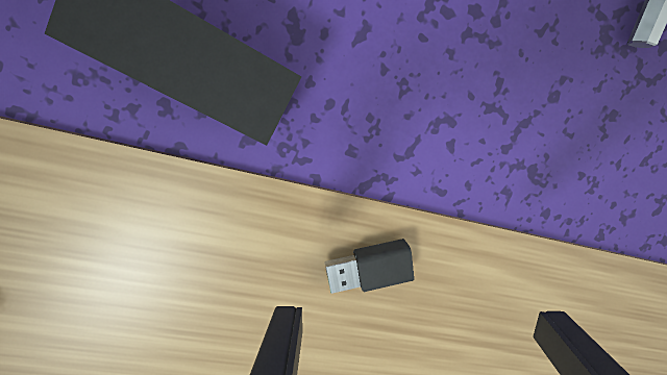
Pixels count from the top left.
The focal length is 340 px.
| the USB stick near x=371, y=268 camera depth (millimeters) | 127 |
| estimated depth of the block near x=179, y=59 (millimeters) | 86 |
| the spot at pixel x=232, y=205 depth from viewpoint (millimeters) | 122 |
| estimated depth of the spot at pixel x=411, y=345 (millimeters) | 153 |
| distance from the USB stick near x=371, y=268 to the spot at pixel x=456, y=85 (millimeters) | 74 |
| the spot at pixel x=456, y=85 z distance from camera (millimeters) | 124 |
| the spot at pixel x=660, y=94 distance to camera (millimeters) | 137 |
